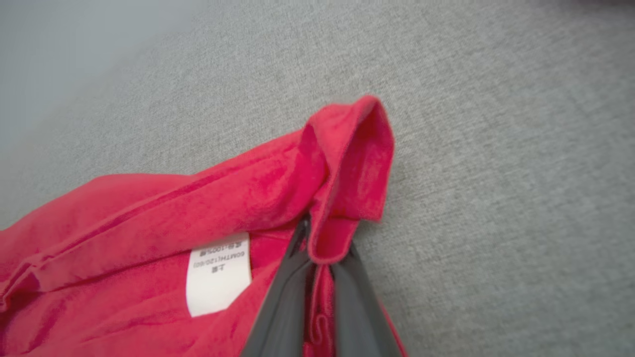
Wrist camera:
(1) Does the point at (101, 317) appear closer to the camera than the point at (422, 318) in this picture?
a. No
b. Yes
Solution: a. No
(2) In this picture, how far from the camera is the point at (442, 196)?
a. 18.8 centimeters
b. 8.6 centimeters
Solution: b. 8.6 centimeters
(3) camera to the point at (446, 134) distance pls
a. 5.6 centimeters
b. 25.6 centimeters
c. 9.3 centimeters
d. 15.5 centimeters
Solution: c. 9.3 centimeters
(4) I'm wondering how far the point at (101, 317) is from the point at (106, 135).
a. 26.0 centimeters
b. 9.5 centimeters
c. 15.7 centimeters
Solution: c. 15.7 centimeters
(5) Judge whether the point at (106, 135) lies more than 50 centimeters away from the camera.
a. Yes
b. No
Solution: b. No
